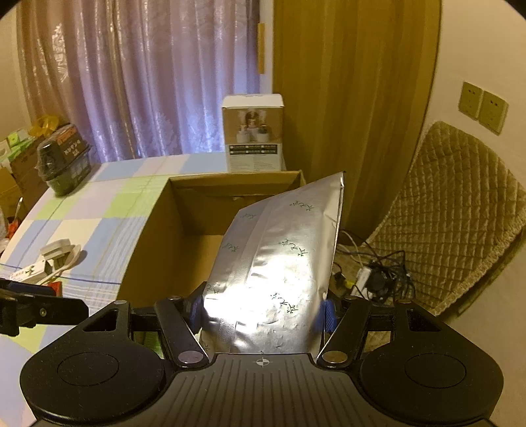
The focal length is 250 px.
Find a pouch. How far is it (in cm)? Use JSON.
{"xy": [279, 273], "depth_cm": 11.3}
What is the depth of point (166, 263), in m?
0.343
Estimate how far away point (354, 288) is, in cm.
67.8
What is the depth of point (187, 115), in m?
1.407
